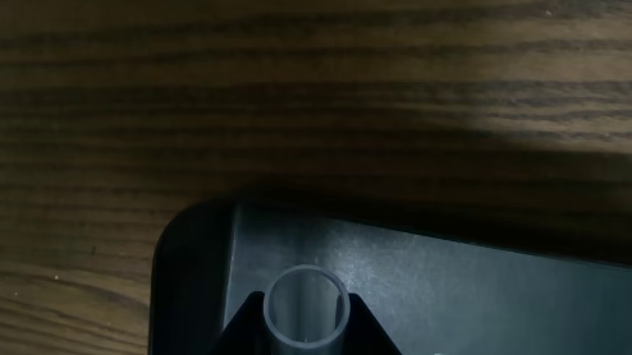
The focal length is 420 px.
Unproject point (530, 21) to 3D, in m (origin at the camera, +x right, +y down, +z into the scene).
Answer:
(0.067, -0.049, 0.130)

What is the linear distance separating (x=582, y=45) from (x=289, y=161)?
100 mm

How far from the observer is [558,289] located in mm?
148

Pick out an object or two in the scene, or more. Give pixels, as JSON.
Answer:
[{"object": "test tube", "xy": [306, 309]}]

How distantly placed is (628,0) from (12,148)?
214 mm

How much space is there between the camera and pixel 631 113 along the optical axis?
0.135 metres

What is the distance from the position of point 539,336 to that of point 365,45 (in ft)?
0.391

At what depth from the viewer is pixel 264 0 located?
5.17 inches

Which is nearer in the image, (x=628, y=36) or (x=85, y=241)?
(x=628, y=36)

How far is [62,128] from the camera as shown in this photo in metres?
0.145

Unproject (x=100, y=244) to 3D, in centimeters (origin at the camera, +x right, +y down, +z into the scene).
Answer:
(-8.2, 2.6, 15.6)

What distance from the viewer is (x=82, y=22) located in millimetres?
136

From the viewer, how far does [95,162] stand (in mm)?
147

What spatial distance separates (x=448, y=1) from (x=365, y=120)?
0.147ft

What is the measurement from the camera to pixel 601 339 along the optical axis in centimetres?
14.9

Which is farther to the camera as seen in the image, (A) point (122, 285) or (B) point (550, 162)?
(A) point (122, 285)

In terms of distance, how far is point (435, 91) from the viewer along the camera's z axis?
0.135 meters
